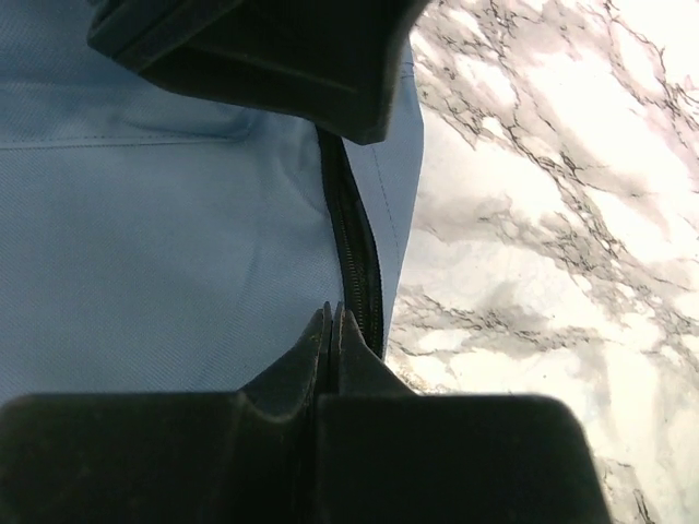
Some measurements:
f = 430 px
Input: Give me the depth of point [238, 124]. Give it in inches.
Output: The depth is 7.7 inches.
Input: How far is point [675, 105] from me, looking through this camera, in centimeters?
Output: Close to 27.8 centimeters.
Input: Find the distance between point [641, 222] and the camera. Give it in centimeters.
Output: Roughly 26.2 centimeters from the viewpoint.
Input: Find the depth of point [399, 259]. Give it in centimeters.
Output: About 21.9 centimeters.
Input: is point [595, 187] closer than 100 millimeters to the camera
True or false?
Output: False
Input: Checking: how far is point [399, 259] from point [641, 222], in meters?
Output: Looks like 0.162 meters.
